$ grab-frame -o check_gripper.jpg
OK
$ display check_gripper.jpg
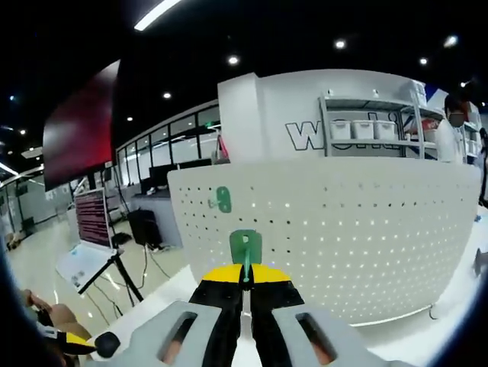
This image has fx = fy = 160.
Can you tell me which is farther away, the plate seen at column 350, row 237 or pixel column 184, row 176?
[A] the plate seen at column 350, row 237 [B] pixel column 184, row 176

B

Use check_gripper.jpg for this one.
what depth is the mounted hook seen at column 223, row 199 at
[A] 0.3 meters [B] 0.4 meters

A

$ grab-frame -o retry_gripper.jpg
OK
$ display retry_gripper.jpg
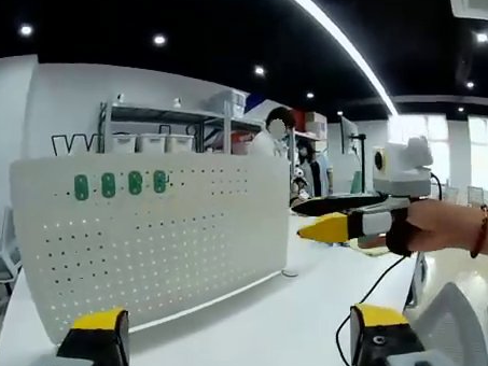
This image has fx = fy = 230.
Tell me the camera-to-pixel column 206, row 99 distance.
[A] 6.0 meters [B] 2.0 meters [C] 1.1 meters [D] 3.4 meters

D

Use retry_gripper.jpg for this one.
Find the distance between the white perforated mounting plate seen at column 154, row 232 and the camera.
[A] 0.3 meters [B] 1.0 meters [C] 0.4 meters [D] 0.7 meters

C

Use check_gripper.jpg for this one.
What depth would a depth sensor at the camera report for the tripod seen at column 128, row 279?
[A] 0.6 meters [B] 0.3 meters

A

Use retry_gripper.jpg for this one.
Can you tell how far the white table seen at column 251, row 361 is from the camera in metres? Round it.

0.3 meters

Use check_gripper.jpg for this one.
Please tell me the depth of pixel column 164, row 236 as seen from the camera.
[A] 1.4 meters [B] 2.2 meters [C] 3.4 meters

B

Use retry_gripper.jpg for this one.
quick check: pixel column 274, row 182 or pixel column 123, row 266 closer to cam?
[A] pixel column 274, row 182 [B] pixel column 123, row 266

B

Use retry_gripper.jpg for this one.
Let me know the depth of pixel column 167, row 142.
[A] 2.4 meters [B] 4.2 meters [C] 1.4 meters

A

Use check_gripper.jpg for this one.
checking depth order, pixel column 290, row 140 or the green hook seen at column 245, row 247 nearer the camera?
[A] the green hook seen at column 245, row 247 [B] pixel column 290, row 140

A

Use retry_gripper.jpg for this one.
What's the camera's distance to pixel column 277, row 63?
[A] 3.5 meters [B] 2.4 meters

A

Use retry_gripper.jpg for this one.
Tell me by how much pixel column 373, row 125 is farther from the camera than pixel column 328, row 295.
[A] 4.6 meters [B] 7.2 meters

A

